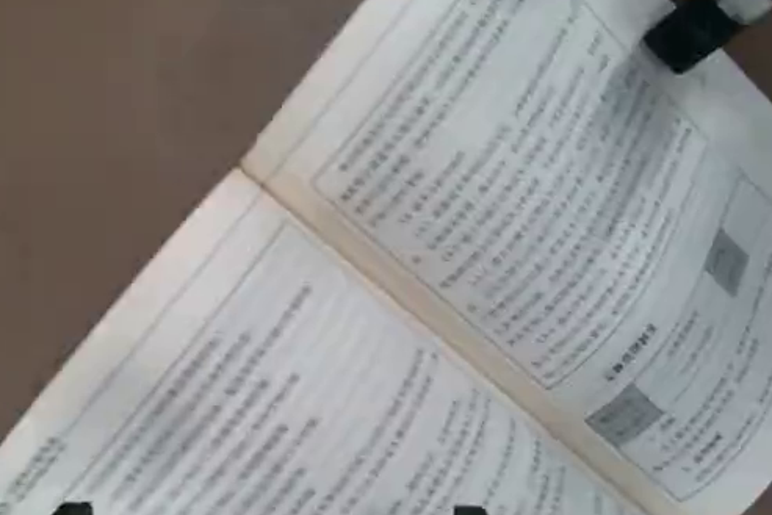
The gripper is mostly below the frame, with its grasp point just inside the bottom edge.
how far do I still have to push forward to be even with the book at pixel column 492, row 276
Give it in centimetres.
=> Close to 6.5 cm.
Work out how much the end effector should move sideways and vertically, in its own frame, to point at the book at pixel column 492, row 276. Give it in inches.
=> Go 2.8 in right and 2.3 in up.
